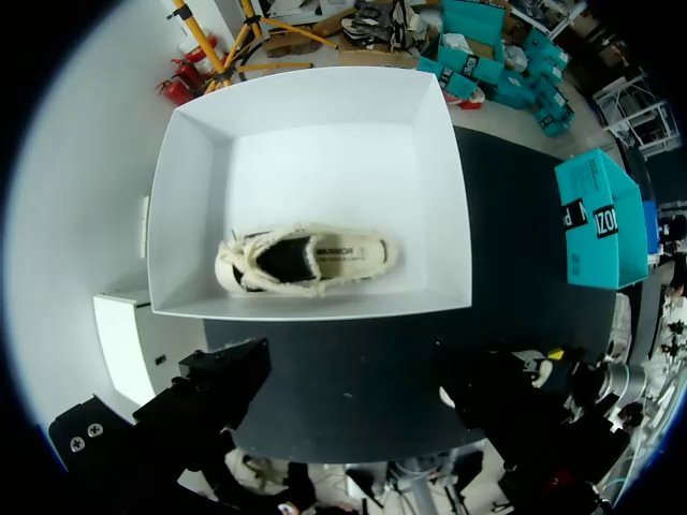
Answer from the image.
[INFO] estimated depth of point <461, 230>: 21.5 cm
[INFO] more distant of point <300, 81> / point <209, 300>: point <209, 300>
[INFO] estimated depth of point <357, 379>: 34.3 cm
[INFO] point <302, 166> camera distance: 33.8 cm
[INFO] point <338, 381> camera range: 34.3 cm
